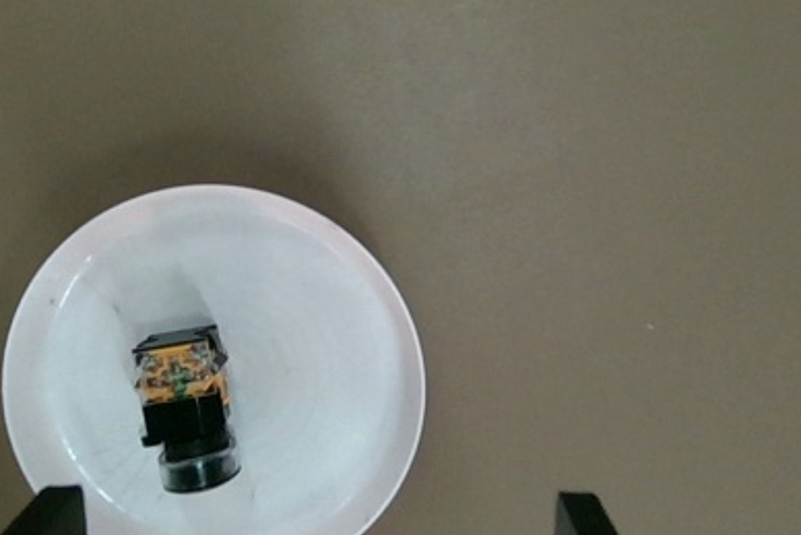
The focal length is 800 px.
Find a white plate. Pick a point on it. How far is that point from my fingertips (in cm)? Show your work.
Where the fingertips would meet: pixel (328, 511), depth: about 16.4 cm
White plate: pixel (327, 376), depth: about 36.3 cm
Ahead = object depth - fingertip depth = 36.3 - 16.4 = 19.9 cm
Right of the fingertips: about -1.3 cm
Down from the fingertips: about 1.1 cm
Total distance = sqrt(ahead^2 + right^2 + down^2) = sqrt(19.9^2 + (-1.3)^2 + 1.1^2) = 20.0 cm
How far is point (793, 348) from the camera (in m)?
0.376
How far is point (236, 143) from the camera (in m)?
0.352
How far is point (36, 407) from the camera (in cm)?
35.6
